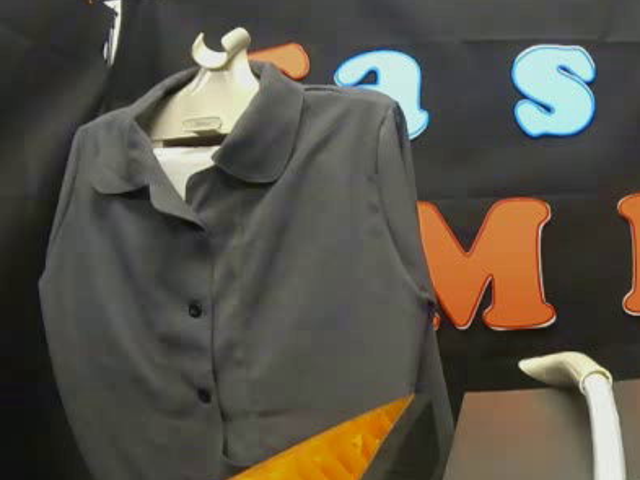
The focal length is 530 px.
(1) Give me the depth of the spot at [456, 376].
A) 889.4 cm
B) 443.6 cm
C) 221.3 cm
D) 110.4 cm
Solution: D
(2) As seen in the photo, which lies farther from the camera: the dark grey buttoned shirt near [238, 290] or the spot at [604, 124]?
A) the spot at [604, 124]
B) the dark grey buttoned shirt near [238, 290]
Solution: A
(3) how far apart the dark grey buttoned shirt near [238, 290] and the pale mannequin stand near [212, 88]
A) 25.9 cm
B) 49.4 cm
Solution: A
